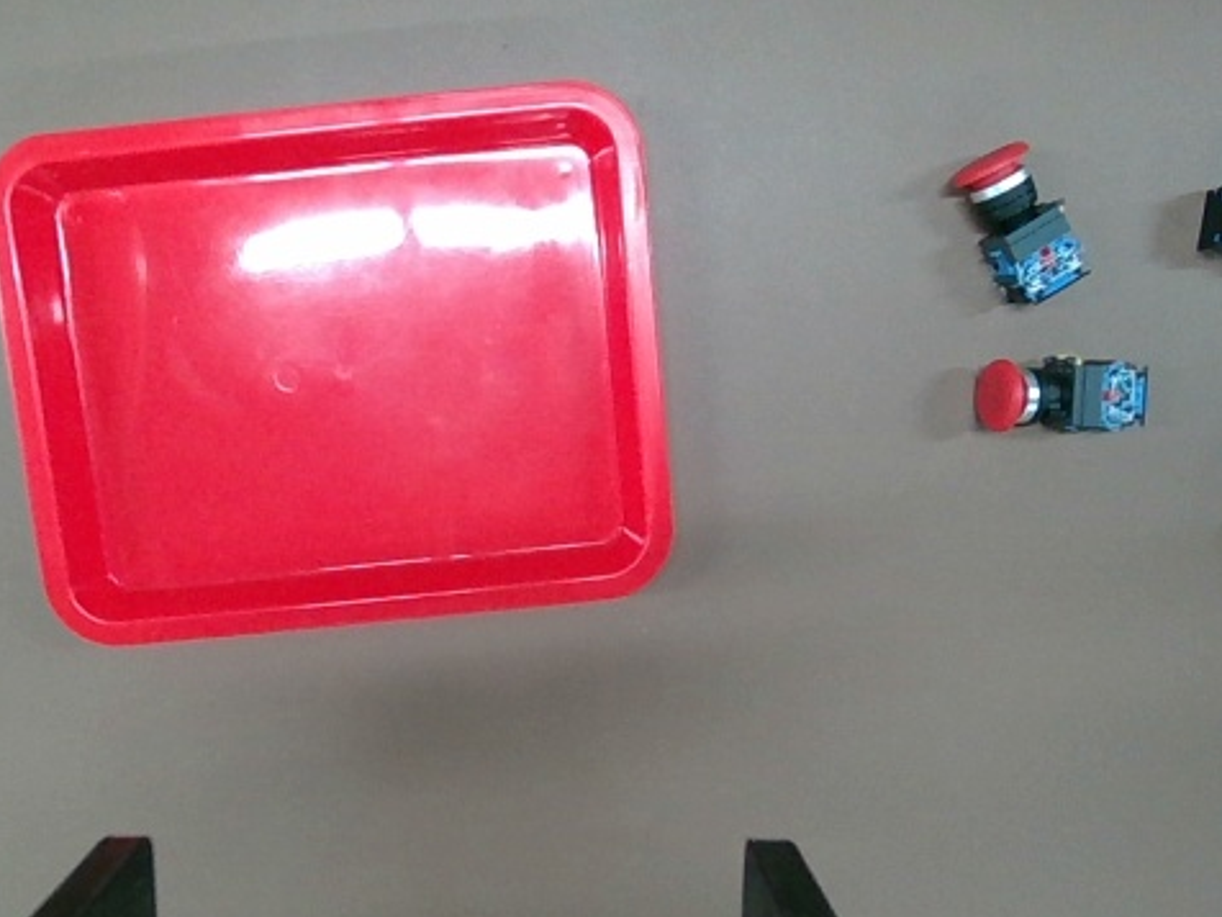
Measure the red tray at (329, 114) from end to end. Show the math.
Actual size ≈ 33.1 cm
Edge pixels: (14, 396), (658, 334)
Size in the image = sqrt((658 - 14)^2 + (396 - 334)^2) = 647 px
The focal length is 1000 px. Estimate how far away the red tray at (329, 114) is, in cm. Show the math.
Distance = focal length * actual size / size in the image = 1000 * 33.1 / 647 = 51.2 cm
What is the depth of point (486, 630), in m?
0.56
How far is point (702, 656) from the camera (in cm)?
55.8
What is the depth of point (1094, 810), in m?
0.57
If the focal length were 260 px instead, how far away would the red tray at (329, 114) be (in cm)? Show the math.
Distance = focal length * actual size / size in the image = 260 * 33.1 / 647 = 13.3 cm
